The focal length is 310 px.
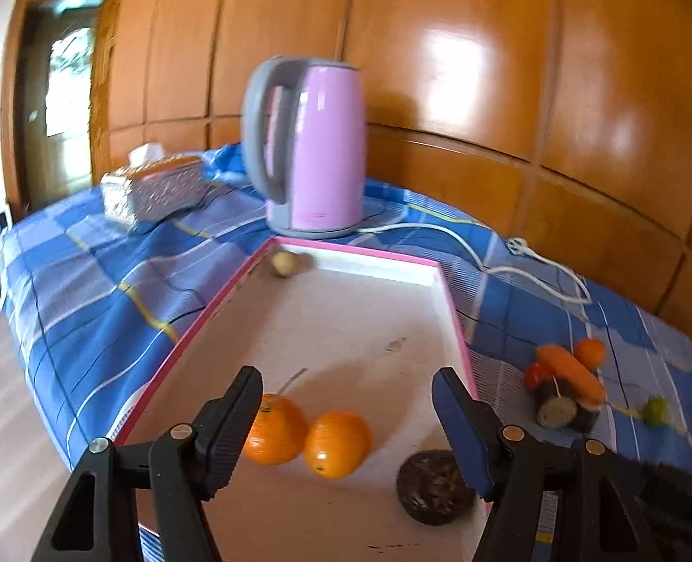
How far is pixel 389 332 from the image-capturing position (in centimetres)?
25.5

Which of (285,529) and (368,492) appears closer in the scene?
(285,529)

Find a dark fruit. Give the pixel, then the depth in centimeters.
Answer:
(431, 487), 11.7 centimeters

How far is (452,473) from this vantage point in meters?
0.124

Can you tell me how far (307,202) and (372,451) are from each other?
0.306 meters

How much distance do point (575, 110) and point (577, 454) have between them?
54.1 centimetres

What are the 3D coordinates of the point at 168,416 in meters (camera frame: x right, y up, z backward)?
(-0.111, -0.083, -0.152)

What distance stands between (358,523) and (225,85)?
0.845m

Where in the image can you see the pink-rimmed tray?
[453, 301]

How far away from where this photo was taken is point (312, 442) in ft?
0.433

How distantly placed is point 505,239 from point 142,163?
0.650 meters

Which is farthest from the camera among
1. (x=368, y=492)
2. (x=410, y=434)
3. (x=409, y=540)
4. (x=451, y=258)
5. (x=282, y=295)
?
(x=451, y=258)

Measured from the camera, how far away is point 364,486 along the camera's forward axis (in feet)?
0.450

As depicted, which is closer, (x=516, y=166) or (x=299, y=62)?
(x=299, y=62)

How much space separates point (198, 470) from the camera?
0.060 meters

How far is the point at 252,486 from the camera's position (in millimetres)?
128

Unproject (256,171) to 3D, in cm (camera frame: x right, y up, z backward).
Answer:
(-10.2, 12.6, -32.3)

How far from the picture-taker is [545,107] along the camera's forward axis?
1.204ft

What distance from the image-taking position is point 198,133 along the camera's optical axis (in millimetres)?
703
